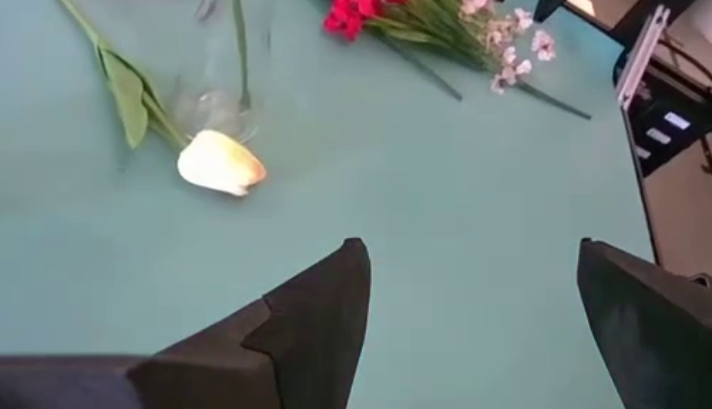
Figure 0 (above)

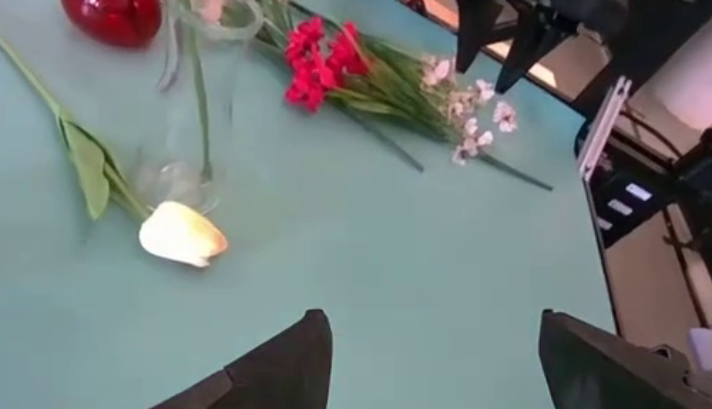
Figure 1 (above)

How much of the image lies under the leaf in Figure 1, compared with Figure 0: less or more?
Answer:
less
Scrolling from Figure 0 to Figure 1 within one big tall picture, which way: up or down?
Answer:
up
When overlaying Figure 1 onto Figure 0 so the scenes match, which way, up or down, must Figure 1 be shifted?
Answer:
up
